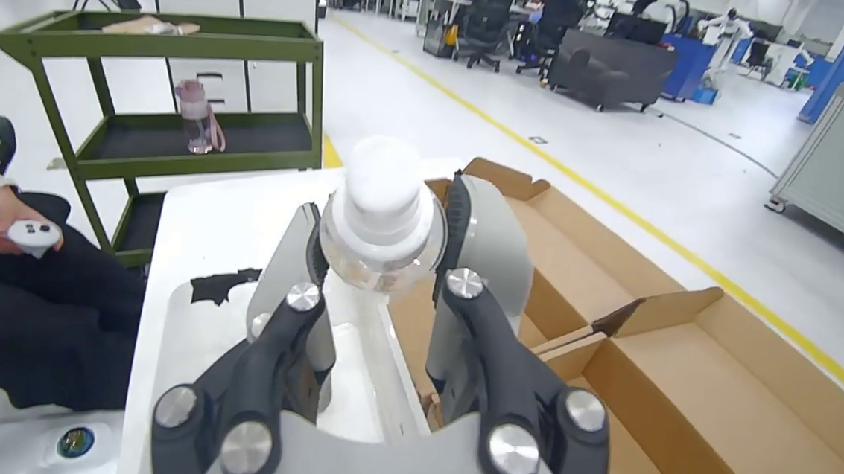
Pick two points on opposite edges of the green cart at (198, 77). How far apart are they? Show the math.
Actual size ≈ 73.6 cm
Endpoints: (61, 152), (300, 23)
Size in the image = √((300 − 61)² + (152 − 23)²) = 272 px
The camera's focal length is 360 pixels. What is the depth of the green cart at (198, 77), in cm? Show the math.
Depth = focal length × actual size ÷ size in the image = 360 × 73.6 ÷ 272 = 97.4 cm
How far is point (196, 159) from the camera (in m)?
0.968
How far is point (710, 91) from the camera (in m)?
3.874
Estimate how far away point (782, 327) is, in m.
1.261
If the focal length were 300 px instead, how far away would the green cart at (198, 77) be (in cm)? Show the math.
Depth = focal length × actual size ÷ size in the image = 300 × 73.6 ÷ 272 = 81.2 cm
